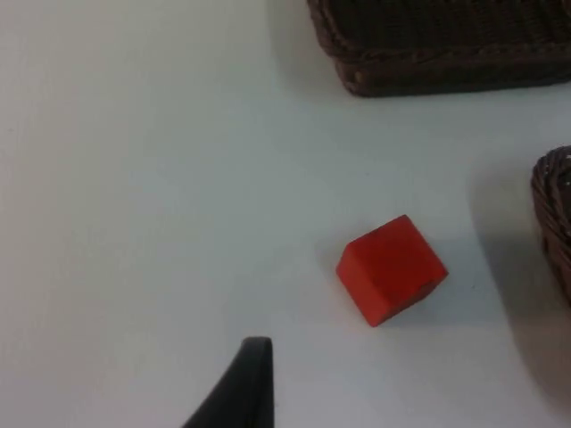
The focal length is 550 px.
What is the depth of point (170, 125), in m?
0.44
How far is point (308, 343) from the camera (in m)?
0.37
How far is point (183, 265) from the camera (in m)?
0.39
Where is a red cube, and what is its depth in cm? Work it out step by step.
Pixel: (389, 267)
Opposite edges: (350, 293), (427, 244)
Apparent size = √((427 - 350)² + (293 - 244)²) = 91 px
True size ≈ 6.3 cm
Depth = focal length × true size / apparent size = 550 × 6.3 / 91 = 38.1 cm
